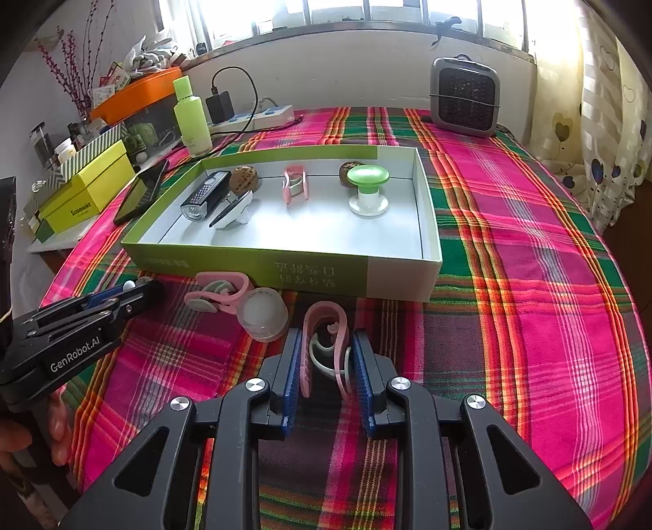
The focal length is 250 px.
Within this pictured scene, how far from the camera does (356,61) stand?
0.426 meters

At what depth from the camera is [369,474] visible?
0.085m

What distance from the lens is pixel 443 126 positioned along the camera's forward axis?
1.072 ft

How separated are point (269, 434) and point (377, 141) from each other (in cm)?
33.4

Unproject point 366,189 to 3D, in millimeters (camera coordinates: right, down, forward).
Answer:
(32, -64, 182)

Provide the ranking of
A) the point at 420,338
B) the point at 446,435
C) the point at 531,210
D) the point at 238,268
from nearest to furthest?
1. the point at 446,435
2. the point at 420,338
3. the point at 238,268
4. the point at 531,210

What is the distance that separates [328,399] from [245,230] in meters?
0.148

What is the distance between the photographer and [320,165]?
233mm

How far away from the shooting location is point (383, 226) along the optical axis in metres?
0.184

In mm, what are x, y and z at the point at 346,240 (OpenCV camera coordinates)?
(16, -24, 179)

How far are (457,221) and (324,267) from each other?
12.4cm

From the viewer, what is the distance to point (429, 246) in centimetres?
14.2

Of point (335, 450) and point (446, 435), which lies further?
point (335, 450)

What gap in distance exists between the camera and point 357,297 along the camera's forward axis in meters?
0.147

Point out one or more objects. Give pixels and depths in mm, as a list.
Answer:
- pink clip (326, 337): 123 mm
- counter (529, 285): 133 mm

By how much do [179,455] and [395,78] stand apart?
0.677 m

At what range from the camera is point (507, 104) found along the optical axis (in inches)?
15.66

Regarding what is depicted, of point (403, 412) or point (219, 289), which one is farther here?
point (219, 289)
